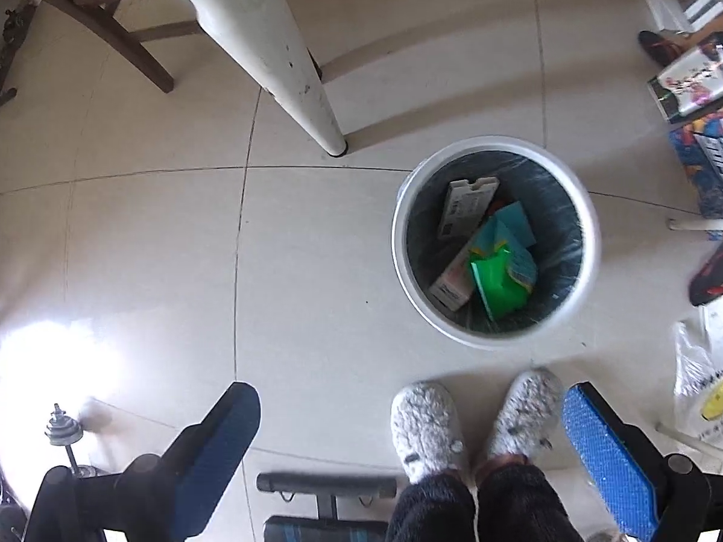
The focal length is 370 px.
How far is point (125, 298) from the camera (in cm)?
69.3
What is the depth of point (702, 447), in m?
0.52
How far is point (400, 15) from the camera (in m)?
0.67
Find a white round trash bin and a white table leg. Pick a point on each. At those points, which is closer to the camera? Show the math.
White round trash bin: at (562, 217), depth ≈ 46.4 cm
White table leg: at (254, 27), depth ≈ 23.6 cm
Depths: 23.6 < 46.4
Closer: white table leg
